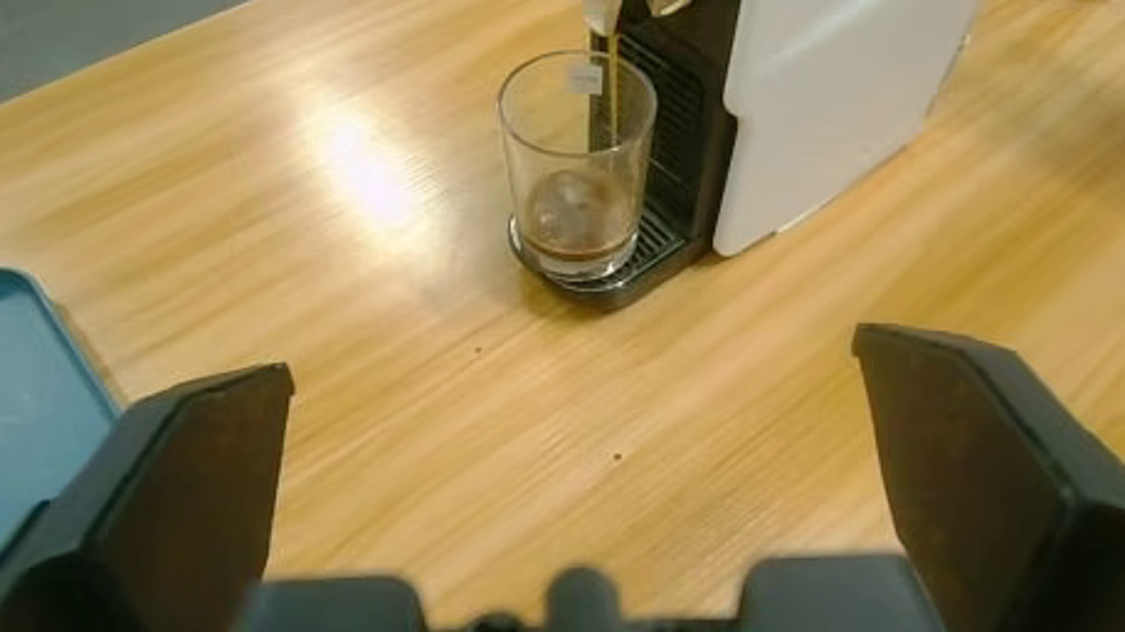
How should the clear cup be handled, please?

Grip it gently and keep it upright.

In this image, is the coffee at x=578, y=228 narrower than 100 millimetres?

yep

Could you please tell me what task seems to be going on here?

A drink that looks like coffee is being made with a machine.

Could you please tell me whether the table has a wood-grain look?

Yes, it does.

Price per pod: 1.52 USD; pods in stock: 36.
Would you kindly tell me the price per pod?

The price per pod is 1.52 USD.

